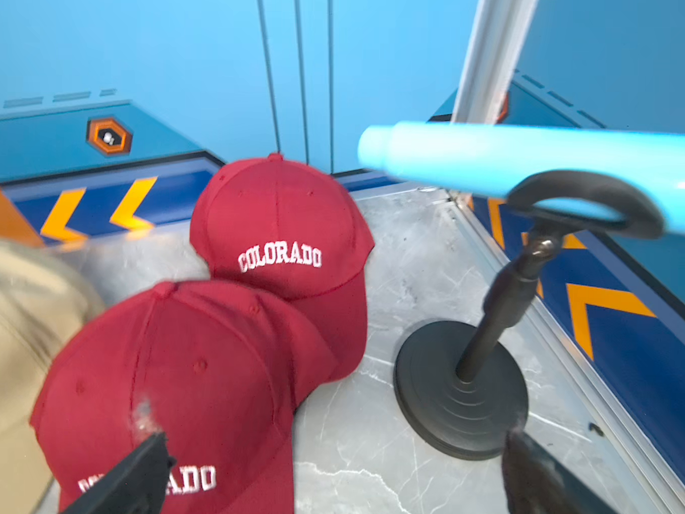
Along the viewing direction, how far away is the spot at pixel (547, 466)? In inches, please. A rough figure will do. Number only.
Answer: 3
What depth does the camera see the spot at pixel (36, 79) at? In inches, please. A rough figure will do. Number only.
Answer: 13
What is the distance between the spot at pixel (654, 409) and the spot at pixel (36, 79), measured point to point? In inches, please. A rough figure will do. Number only.
Answer: 26
What's the z-distance of the spot at pixel (336, 338) from the camera? In inches, please. A rough figure will do. Number only.
Answer: 13
What's the 3D distance the spot at pixel (336, 338) to the spot at pixel (276, 325)? In inches, please. A rough figure will do. Number only.
Answer: 3
If you measured from the camera, would the spot at pixel (276, 325) or the spot at pixel (654, 409) be closer?
Answer: spot at pixel (276, 325)
In three-dimensional space, how far apart are the spot at pixel (598, 15) and the spot at pixel (355, 365)? In inches, please. A rough figure will do. Number only.
Answer: 15
